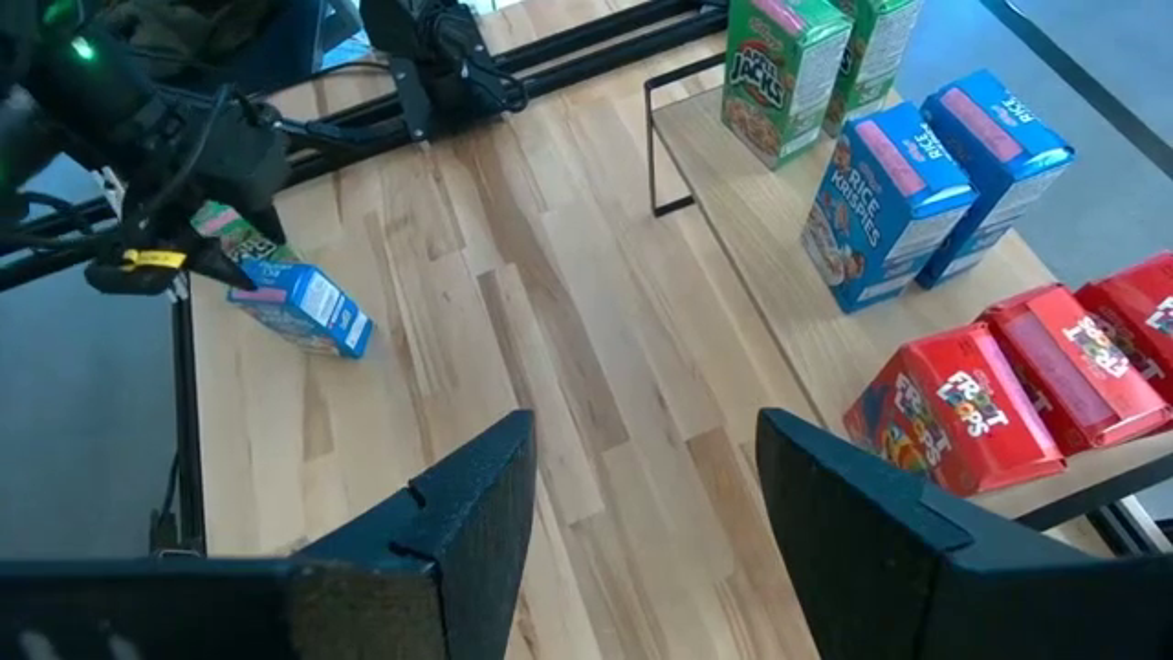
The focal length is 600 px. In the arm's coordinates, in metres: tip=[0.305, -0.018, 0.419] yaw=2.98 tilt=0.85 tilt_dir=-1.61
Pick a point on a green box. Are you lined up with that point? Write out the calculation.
Green box: at (789, 33)
Spot straight below the gripper: (682, 595)
Error right in the picture: about 0.090 m
Error up in the picture: about 0.312 m
Picture right, in the arm's axes = (cos(yaw), sin(yaw)) = (cos(2.98), sin(2.98)) = (-0.987, 0.161)
Picture up, in the arm's axes = (-sin(yaw), cos(yaw)) = (-0.161, -0.987)
Move = error right * picture right + error up * picture up = 0.090 * (-0.987, 0.161) + 0.312 * (-0.161, -0.987) = (-0.139, -0.293) m
New position = tip + move = (0.305, -0.018) + (-0.139, -0.293) = (0.166, -0.311) m
Length of the move = sqrt((-0.139)^2 + (-0.293)^2) = 0.324 m
Lined up (within 0.02 m)? 0.324 >= 0.02, so no
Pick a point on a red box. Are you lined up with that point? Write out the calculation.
Red box: at (942, 415)
Spot straight below the gripper: (682, 595)
Error right in the picture: about 0.124 m
Error up in the picture: about 0.058 m
Picture right, in the arm's axes = (cos(yaw), sin(yaw)) = (cos(2.98), sin(2.98)) = (-0.987, 0.161)
Picture up, in the arm's axes = (-sin(yaw), cos(yaw)) = (-0.161, -0.987)
Move = error right * picture right + error up * picture up = 0.124 * (-0.987, 0.161) + 0.058 * (-0.161, -0.987) = (-0.132, -0.037) m
New position = tip + move = (0.305, -0.018) + (-0.132, -0.037) = (0.173, -0.055) m
Length of the move = sqrt((-0.132)^2 + (-0.037)^2) = 0.137 m
Lined up (within 0.02 m)? 0.137 >= 0.02, so no
